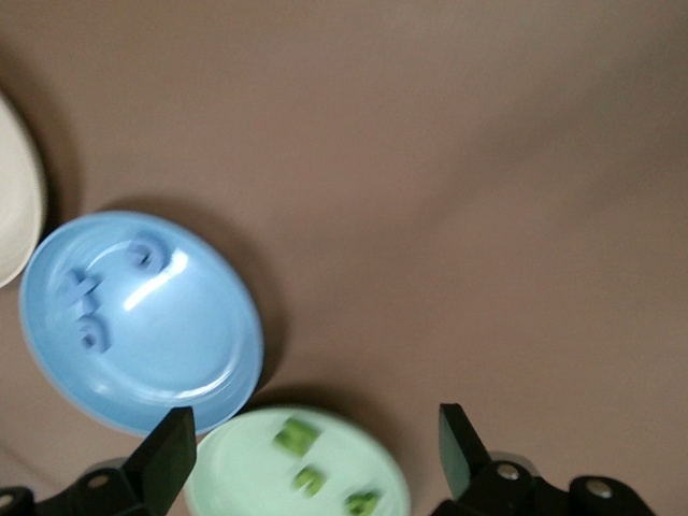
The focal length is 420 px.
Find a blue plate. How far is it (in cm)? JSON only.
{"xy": [142, 323], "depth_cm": 35.3}
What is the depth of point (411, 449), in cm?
37.0
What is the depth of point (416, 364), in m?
0.340
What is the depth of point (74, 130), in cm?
30.4
